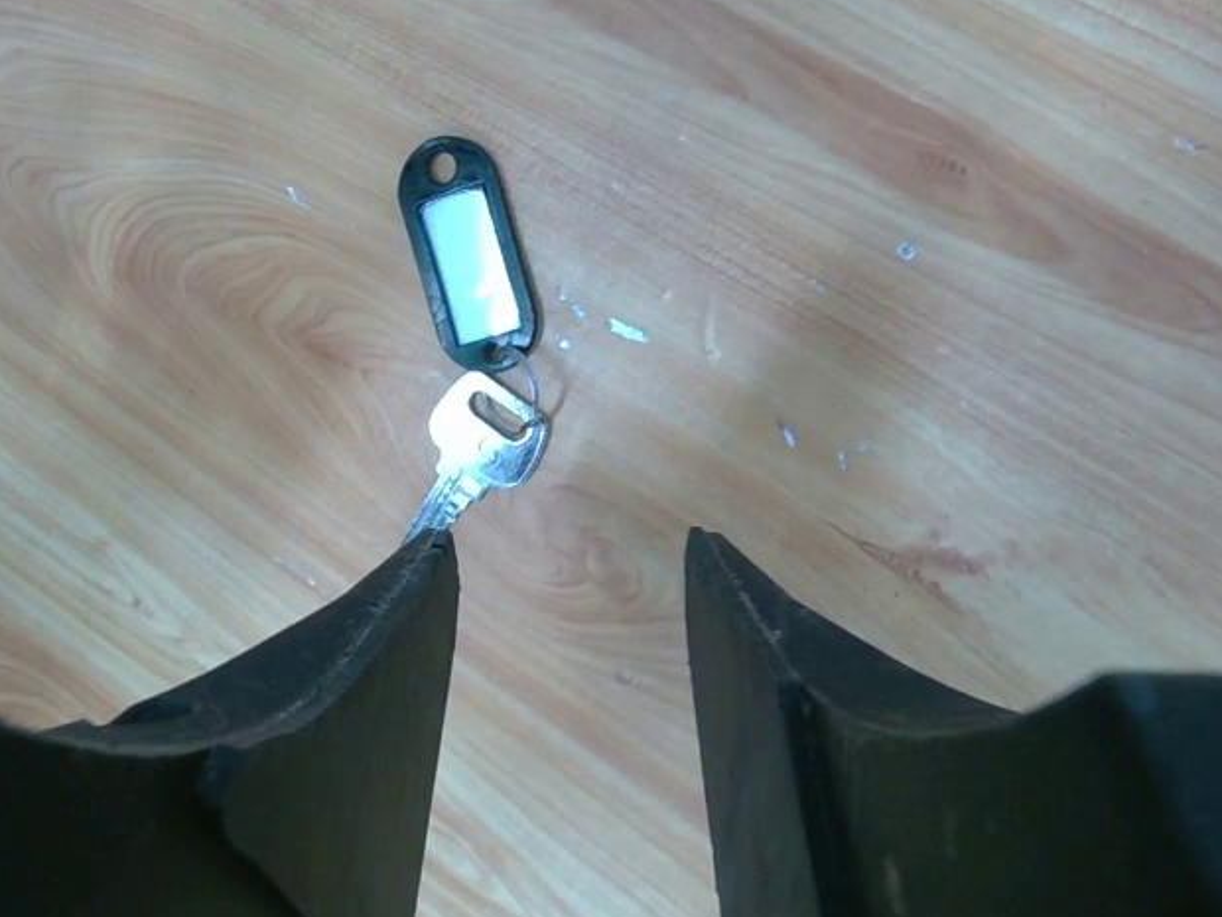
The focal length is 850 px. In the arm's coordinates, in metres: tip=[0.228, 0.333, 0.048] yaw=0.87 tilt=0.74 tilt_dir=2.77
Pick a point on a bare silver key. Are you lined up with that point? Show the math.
Bare silver key: at (489, 460)
Where the gripper would land if lowered straight down: (589, 506)
Error right in the picture ≈ -0.021 m
Error up in the picture ≈ 0.010 m
Picture right, in the arm's axes = (cos(yaw), sin(yaw)) = (cos(0.87), sin(0.87)) = (0.645, 0.764)
Picture up, in the arm's axes = (-sin(yaw), cos(yaw)) = (-0.764, 0.645)
Move = error right × picture right + error up × picture up = -0.021 × (0.645, 0.764) + 0.010 × (-0.764, 0.645) = (-0.021, -0.010) m
New position = tip + move = (0.228, 0.333) + (-0.021, -0.010) = (0.207, 0.323) m
Length of the move = √((-0.021)² + (-0.010)²) = 0.023 m
Lined up (within 0.02 m)? 0.023 ≥ 0.02, so no
